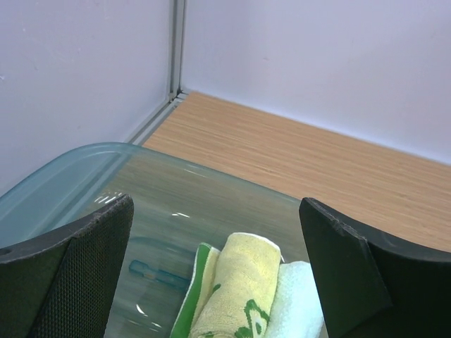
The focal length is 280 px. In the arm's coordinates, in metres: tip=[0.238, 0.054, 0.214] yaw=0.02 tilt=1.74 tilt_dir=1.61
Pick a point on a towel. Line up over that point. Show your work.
Towel: pixel (235, 313)
Spot straight below the gripper: (197, 313)
Gap right in the picture ≈ 0.030 m
Gap up in the picture ≈ -0.007 m
Picture right, in the arm's axes = (cos(yaw), sin(yaw)) = (cos(0.02), sin(0.02)) = (1.000, 0.020)
Picture up, in the arm's axes = (-sin(yaw), cos(yaw)) = (-0.020, 1.000)
Move = gap right × picture right + gap up × picture up = 0.030 × (1.000, 0.020) + (-0.007) × (-0.020, 1.000) = (0.030, -0.006) m
Target = tip + move = (0.238, 0.054) + (0.030, -0.006) = (0.268, 0.048) m
Length of the move = √(0.030² + (-0.006)²) = 0.031 m
Lined up before moving (within 0.02 m)? 0.031 ≥ 0.02, so no
